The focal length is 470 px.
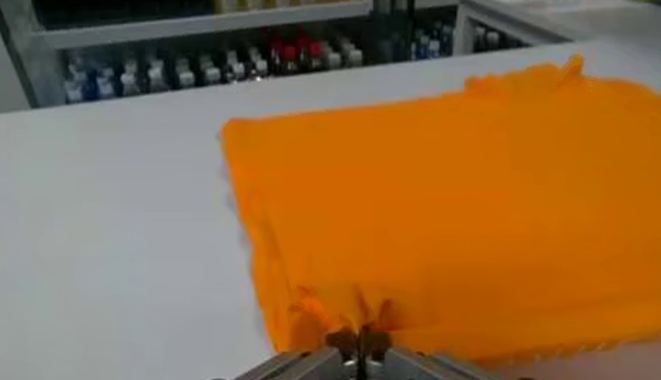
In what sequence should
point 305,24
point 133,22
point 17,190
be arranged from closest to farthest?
point 17,190
point 133,22
point 305,24

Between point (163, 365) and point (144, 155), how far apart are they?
27.3 cm

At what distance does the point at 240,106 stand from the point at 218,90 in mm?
63

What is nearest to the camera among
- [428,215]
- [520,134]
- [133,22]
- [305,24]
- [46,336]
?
[46,336]

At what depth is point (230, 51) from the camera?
4.715 feet

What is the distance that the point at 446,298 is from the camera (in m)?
0.31

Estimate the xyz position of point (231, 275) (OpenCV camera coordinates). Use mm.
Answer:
(-73, 63, 341)

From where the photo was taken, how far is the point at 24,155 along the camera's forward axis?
0.50 metres

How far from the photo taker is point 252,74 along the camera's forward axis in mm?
1365

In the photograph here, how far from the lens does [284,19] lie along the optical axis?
1.30 metres

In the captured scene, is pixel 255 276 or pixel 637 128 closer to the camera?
pixel 255 276

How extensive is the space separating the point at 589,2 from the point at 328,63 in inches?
26.71

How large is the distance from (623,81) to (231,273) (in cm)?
55.6

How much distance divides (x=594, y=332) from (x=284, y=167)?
0.981ft

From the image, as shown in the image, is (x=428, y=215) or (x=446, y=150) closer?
(x=428, y=215)

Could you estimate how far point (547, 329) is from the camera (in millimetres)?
266

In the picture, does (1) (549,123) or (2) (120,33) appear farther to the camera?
(2) (120,33)

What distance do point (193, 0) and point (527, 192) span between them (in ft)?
3.62

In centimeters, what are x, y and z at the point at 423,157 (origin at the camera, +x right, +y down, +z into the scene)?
(9.3, -3.2, 47.2)

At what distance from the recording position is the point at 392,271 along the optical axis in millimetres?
336

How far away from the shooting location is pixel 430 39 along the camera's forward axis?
1.55 metres

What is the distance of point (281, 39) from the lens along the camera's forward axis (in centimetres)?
147.5

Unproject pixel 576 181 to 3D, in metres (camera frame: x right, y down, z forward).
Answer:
(0.223, -0.007, 0.427)
